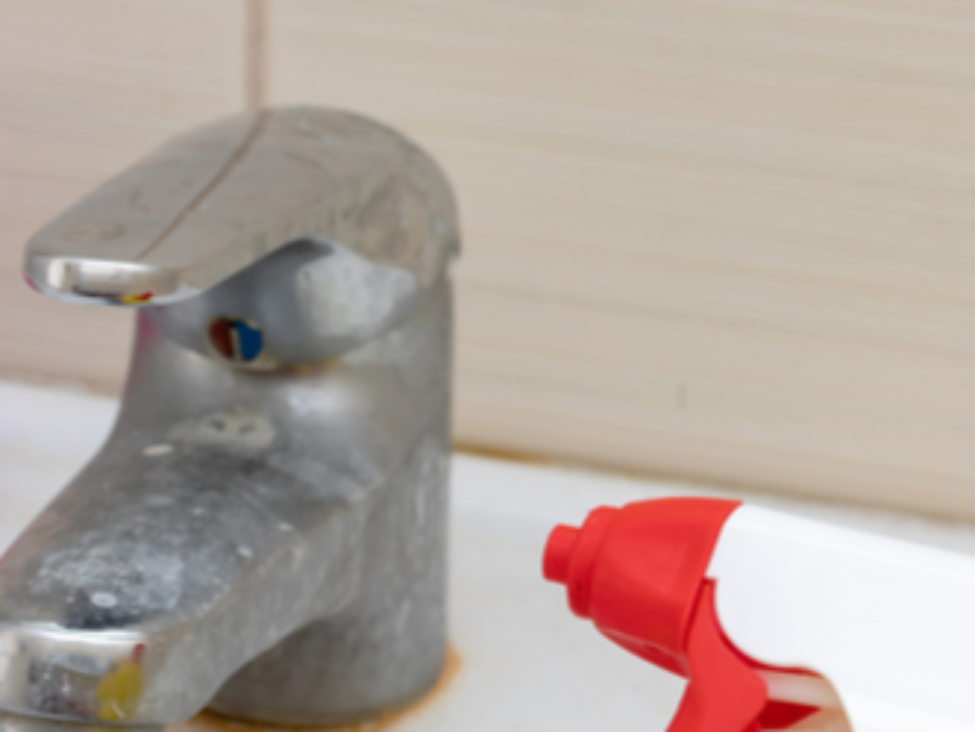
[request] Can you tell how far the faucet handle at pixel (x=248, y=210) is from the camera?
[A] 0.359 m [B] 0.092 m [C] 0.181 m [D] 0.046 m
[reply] [A]
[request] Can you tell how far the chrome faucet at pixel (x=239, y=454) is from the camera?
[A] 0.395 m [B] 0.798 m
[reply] [A]
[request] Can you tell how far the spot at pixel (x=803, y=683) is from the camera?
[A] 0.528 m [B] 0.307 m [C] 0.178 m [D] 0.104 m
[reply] [B]
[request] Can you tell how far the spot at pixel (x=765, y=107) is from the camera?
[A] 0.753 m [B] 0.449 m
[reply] [B]
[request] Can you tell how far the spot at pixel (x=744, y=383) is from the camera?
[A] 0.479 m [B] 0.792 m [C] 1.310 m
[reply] [A]
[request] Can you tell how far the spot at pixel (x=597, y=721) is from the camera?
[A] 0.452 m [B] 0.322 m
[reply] [A]
